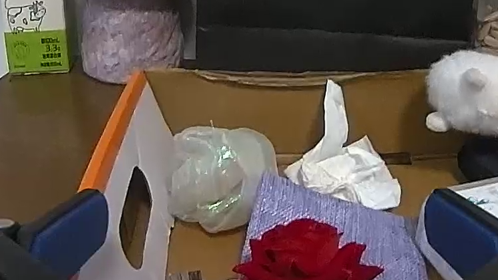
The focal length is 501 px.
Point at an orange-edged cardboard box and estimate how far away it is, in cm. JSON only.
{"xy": [111, 138], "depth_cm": 23.1}
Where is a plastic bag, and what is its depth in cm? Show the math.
Position in the image: (218, 171)
Endpoints: (220, 232), (224, 128)
Span in pixels = √((224 - 220)² + (232 - 128)²) = 104 px
True span ≈ 5.7 cm
Depth = focal length × true span / span in pixels = 501 × 5.7 / 104 = 27.5 cm
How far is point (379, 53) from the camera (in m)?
0.457
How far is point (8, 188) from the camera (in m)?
0.306
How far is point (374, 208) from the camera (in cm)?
27.9
